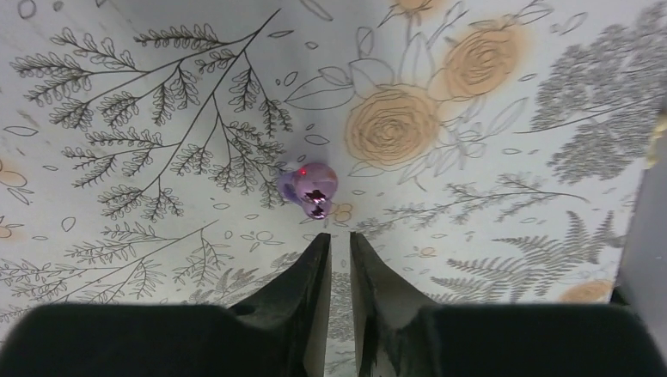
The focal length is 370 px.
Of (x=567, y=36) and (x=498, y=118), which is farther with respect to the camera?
(x=498, y=118)

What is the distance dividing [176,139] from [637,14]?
0.571ft

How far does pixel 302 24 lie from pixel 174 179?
0.084 metres

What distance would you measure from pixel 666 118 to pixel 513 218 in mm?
80

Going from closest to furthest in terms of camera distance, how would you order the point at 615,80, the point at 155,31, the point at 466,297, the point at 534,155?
the point at 155,31, the point at 615,80, the point at 534,155, the point at 466,297

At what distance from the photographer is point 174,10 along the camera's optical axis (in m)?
0.113

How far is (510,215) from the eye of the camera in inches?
7.90

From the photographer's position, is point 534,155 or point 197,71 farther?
point 534,155

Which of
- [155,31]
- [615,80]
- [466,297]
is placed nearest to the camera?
[155,31]

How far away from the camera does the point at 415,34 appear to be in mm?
126

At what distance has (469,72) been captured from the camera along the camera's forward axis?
0.453 ft

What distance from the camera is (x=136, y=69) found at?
0.124 m

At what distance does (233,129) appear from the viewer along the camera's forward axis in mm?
144

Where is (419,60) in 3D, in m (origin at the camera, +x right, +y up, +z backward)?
(0.031, 0.046, -0.133)

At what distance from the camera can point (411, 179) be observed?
0.569 feet

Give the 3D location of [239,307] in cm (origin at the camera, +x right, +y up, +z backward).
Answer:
(-1.9, -2.4, -7.5)

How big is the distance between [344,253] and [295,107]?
0.097 metres

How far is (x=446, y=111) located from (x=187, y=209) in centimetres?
12.1

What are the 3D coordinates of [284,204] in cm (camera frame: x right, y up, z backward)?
(-2.3, -0.8, -17.6)

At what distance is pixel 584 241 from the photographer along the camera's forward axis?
0.746 ft

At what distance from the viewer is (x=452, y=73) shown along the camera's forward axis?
0.138m

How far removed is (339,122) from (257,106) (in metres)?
0.032

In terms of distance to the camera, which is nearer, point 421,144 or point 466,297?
point 421,144
